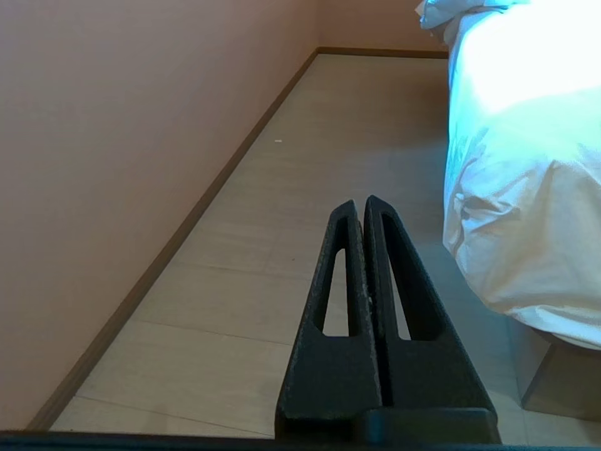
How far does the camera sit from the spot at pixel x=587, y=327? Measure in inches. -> 19.2 inches.
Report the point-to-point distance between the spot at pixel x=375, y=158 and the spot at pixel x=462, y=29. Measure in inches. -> 25.9 inches.
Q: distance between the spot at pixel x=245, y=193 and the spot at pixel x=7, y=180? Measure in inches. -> 30.4 inches.
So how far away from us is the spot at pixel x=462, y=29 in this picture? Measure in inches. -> 36.4 inches.
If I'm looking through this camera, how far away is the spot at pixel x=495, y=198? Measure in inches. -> 18.0 inches.
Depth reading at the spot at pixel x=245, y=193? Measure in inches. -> 54.6 inches.
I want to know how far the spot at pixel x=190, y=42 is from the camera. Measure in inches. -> 45.3 inches.
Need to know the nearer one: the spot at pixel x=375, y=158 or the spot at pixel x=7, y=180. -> The spot at pixel x=7, y=180.
